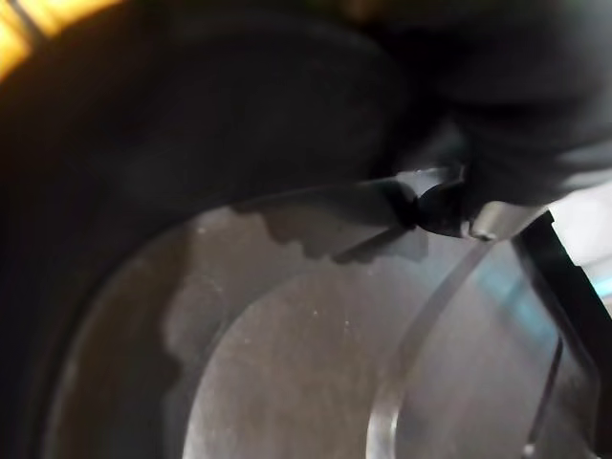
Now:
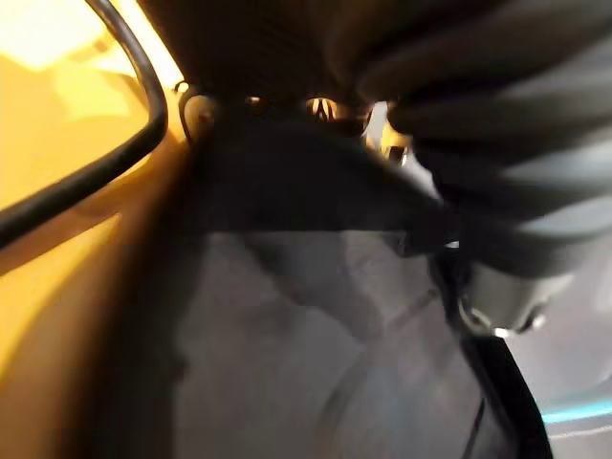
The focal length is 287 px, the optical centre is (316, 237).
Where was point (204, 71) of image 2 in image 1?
moved
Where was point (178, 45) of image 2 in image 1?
moved
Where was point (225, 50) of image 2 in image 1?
moved
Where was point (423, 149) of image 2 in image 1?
on the gripper
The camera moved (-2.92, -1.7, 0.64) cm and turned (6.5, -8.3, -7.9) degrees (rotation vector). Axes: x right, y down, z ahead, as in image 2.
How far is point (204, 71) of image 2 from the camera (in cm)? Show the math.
Same point in image 1: it moved, so can't triangulate
Estimated depth ≈ 7.3 cm
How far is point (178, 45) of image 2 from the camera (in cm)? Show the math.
Same point in image 1: it moved, so can't triangulate
Estimated depth ≈ 6.4 cm
